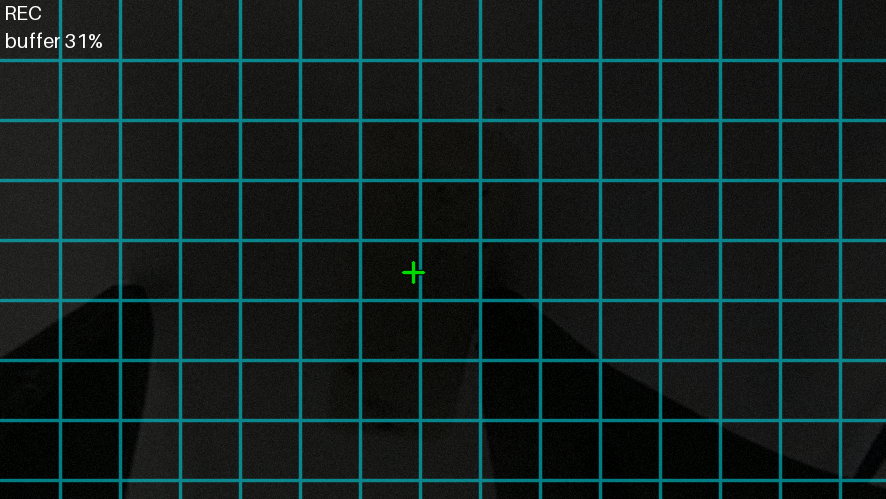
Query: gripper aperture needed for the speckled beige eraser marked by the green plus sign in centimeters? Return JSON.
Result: {"value_cm": 2.0}
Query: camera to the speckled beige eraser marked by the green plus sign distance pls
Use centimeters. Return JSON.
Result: {"value_cm": 13.5}
